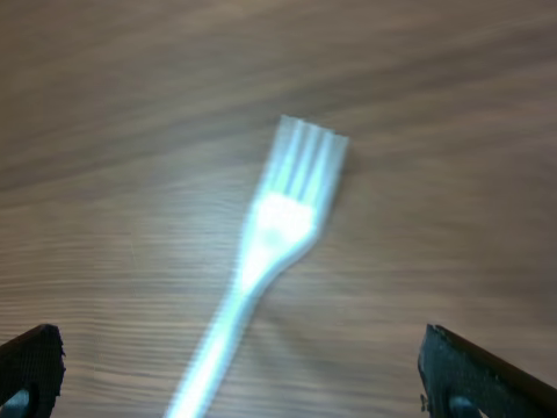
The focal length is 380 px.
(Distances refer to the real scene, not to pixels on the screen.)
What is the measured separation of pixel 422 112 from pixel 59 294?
200mm

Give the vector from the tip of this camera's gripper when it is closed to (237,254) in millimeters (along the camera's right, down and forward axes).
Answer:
(-9, -13, 76)

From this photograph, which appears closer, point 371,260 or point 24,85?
point 371,260

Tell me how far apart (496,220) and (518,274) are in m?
0.021

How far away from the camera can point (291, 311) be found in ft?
0.532

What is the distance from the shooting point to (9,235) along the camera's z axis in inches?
8.15

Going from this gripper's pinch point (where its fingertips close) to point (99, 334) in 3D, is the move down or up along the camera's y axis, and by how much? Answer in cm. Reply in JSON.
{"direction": "down", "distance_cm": 3.1}

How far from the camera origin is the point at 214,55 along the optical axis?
0.187 m

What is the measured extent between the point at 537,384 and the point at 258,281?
0.358 ft

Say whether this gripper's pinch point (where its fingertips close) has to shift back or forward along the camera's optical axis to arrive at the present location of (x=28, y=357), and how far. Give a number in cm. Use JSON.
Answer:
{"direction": "back", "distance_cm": 1.9}

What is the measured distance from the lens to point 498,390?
7.1 cm

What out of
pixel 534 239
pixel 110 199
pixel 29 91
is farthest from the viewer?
pixel 29 91

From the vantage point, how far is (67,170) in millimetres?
202

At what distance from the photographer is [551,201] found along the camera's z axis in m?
0.145

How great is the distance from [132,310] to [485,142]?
17.3 centimetres

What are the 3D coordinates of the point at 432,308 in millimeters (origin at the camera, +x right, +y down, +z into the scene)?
(58, 38, 150)

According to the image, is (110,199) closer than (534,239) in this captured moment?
No

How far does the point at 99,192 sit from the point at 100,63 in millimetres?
75

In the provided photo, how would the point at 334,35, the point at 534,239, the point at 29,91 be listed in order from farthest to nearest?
1. the point at 29,91
2. the point at 334,35
3. the point at 534,239

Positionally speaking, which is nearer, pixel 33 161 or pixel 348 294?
pixel 348 294

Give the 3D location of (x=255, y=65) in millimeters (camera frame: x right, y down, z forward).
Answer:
(-11, -69, 181)

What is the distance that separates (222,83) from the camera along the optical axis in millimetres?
184

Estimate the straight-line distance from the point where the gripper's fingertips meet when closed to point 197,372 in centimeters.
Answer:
8.9

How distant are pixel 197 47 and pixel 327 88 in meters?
0.072

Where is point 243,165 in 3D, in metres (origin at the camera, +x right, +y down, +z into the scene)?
(-0.017, -0.020, 0.176)

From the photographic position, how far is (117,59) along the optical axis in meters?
0.202

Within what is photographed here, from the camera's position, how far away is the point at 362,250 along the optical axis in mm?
158
